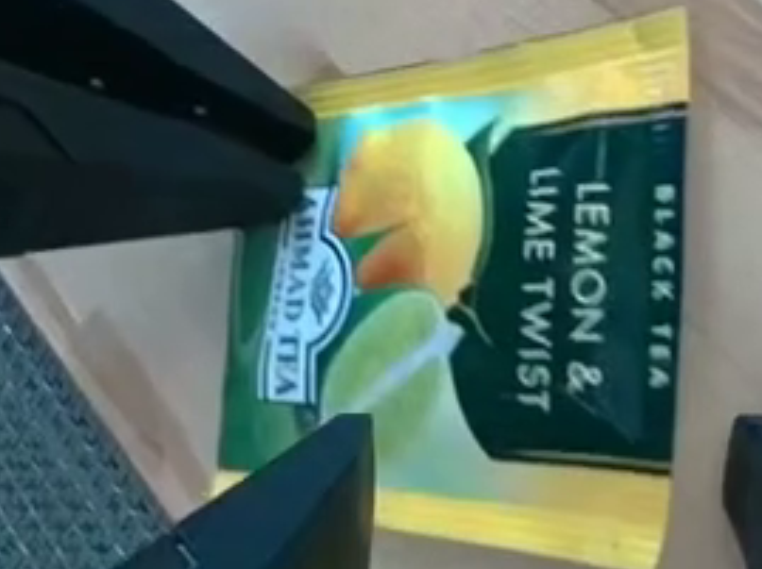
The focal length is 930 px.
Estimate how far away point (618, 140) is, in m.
0.116
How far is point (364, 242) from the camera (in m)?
0.136
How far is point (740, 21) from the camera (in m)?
0.108
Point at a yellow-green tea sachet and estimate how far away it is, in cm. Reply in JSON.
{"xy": [457, 298], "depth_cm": 12.8}
